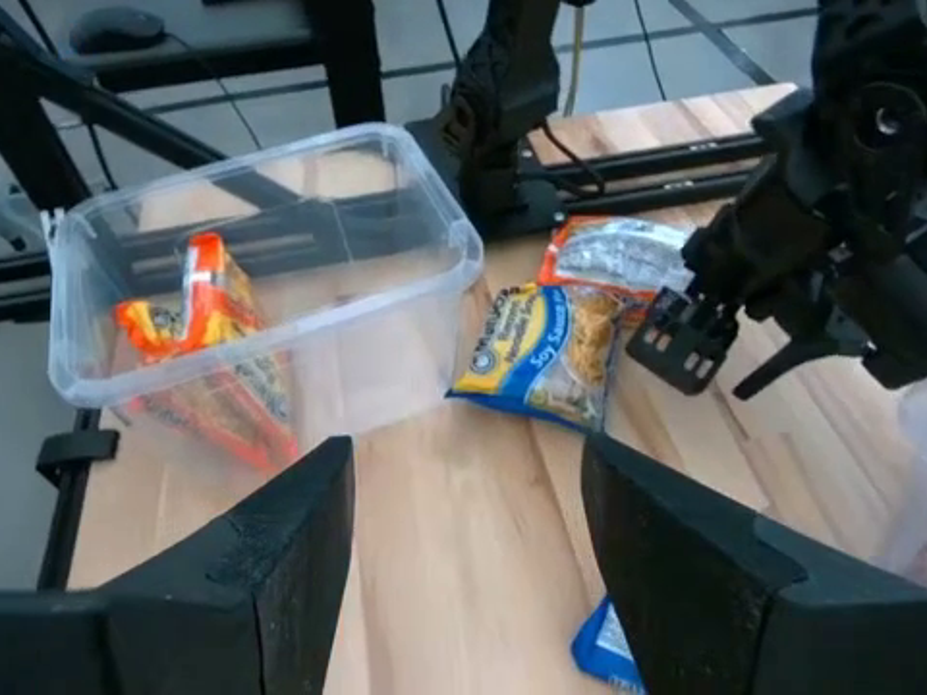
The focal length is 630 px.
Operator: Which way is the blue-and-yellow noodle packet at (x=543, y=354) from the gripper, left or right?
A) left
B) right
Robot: B
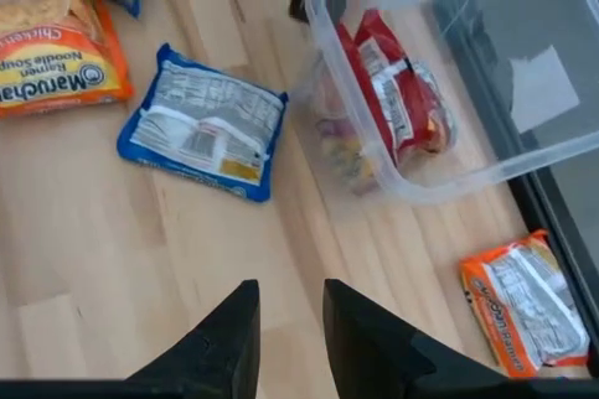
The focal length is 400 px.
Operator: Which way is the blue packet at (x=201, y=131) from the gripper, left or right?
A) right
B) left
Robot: B
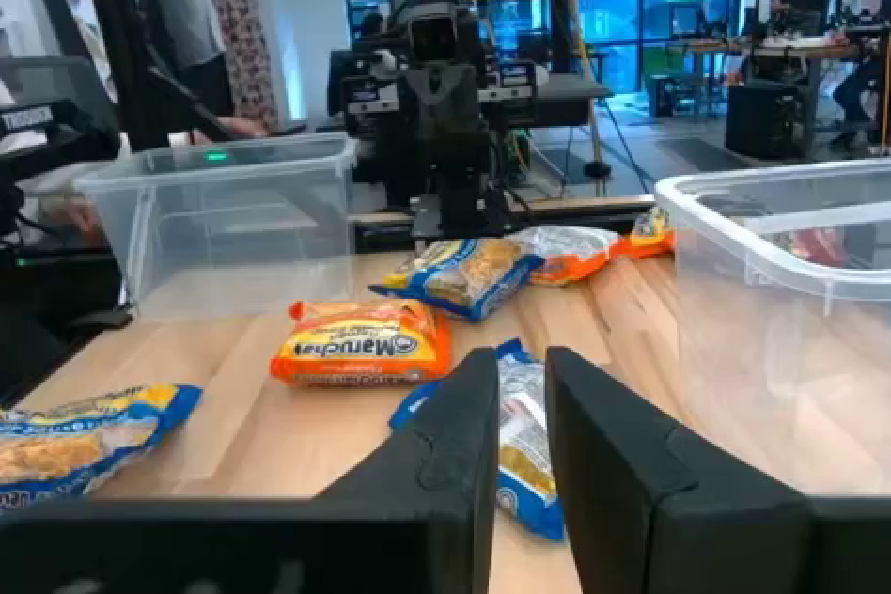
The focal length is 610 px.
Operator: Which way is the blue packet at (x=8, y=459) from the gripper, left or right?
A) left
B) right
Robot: A
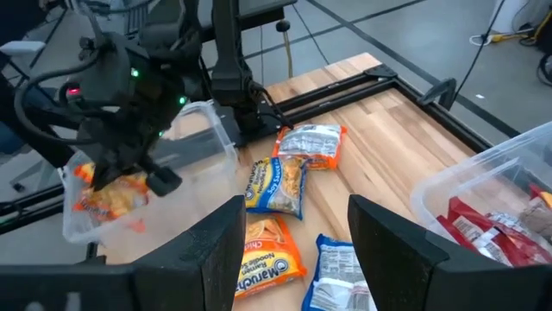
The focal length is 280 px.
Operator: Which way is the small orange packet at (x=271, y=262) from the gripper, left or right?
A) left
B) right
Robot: A
